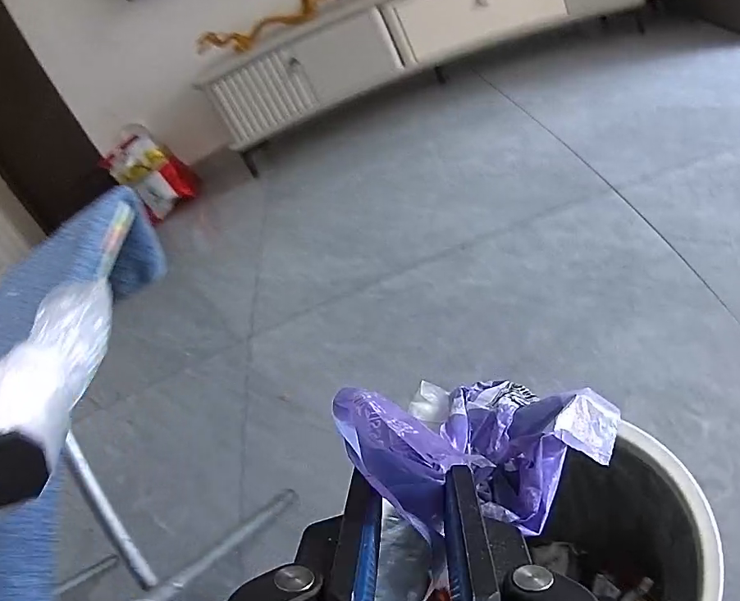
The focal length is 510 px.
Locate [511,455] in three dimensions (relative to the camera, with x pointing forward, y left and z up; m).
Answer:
(0.127, -0.038, -0.041)

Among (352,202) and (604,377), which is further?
(352,202)

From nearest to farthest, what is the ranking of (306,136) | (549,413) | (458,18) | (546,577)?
(546,577) < (549,413) < (458,18) < (306,136)

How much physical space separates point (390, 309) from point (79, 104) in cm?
169.4

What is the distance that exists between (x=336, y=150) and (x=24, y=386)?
1.530 meters

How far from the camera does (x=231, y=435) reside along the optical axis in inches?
32.62

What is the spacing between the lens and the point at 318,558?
0.273 feet

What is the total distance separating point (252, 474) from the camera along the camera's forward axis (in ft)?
2.445

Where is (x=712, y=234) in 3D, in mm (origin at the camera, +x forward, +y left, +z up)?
(698, -562, 124)

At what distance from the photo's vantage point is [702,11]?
4.487 feet

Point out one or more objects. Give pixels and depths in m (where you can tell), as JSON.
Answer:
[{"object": "crumpled purple plastic bag", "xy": [483, 440], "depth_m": 0.133}, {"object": "clear bag", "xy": [48, 358]}]

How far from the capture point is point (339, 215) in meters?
1.227

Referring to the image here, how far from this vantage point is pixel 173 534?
71.8 cm

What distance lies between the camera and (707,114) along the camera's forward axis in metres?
0.960

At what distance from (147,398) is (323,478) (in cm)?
54.7

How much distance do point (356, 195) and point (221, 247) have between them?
0.426 metres

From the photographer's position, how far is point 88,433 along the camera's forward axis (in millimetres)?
1043

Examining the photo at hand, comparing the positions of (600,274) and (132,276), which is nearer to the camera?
(132,276)
